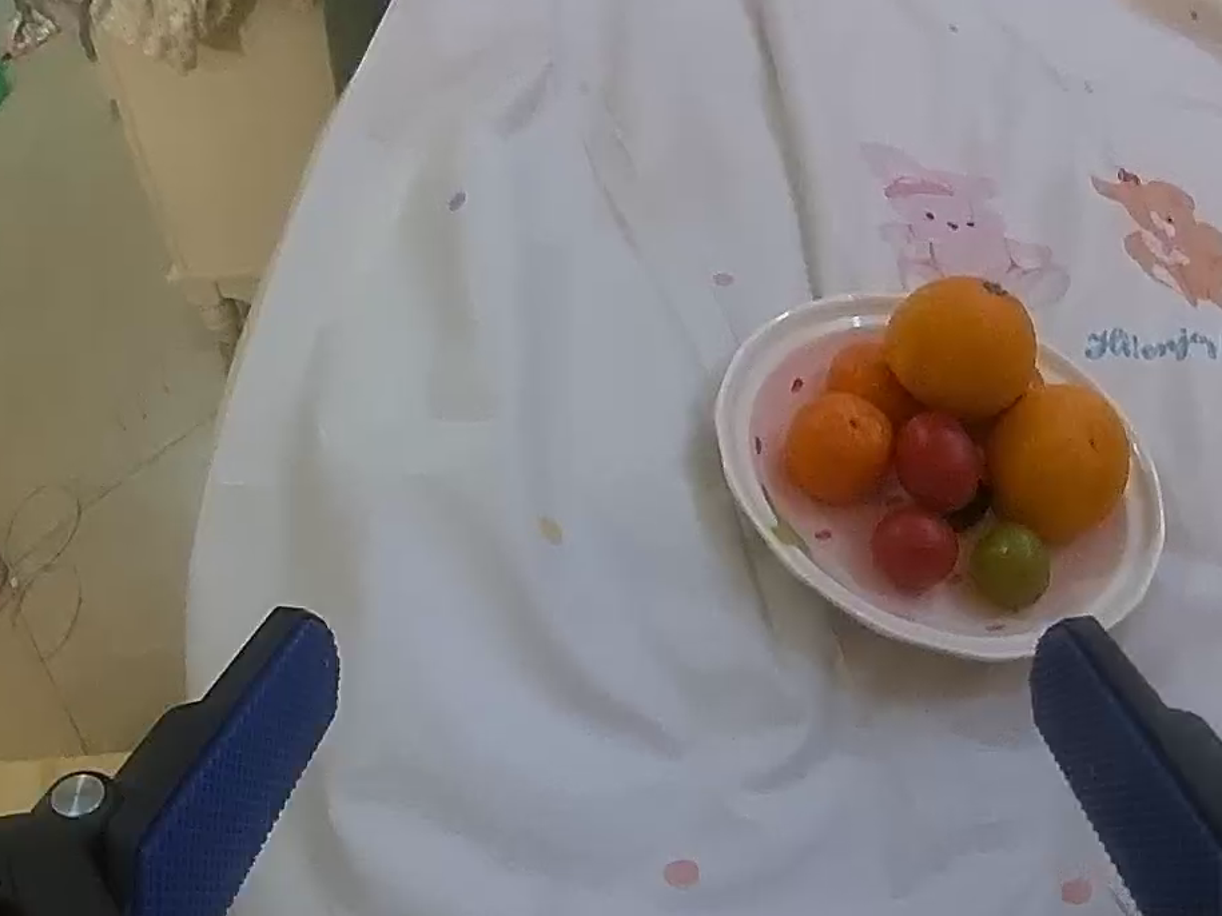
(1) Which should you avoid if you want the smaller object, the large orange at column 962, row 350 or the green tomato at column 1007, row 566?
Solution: the large orange
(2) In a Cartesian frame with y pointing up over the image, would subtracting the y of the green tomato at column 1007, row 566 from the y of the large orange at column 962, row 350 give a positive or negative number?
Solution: positive
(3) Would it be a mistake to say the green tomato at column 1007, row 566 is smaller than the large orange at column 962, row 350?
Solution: no
